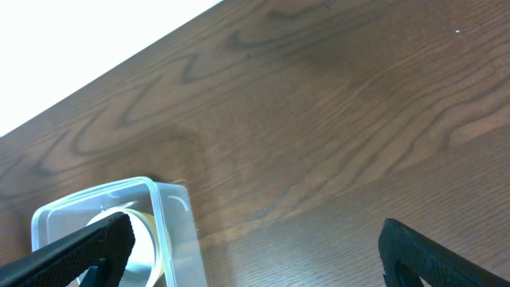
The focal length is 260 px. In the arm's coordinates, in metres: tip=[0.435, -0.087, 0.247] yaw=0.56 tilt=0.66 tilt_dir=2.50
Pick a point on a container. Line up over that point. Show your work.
Container: pixel (165, 264)
Going straight down, the gripper lands at: (307, 204)
Error right in the image ≈ -0.138 m
Error up in the image ≈ -0.059 m
Image right, in the arm's axes = (cos(yaw), sin(yaw)) = (cos(0.56), sin(0.56)) = (0.847, 0.531)
Image up, in the arm's axes = (-sin(yaw), cos(yaw)) = (-0.531, 0.847)
Move = error right × image right + error up × image up = -0.138 × (0.847, 0.531) + (-0.059) × (-0.531, 0.847) = (-0.086, -0.123) m
Target = tip + move = (0.435, -0.087) + (-0.086, -0.123) = (0.349, -0.210) m
Length of the move = √((-0.086)² + (-0.123)²) = 0.150 m
Lined up already (within 0.02 m)? 0.150 ≥ 0.02, so no
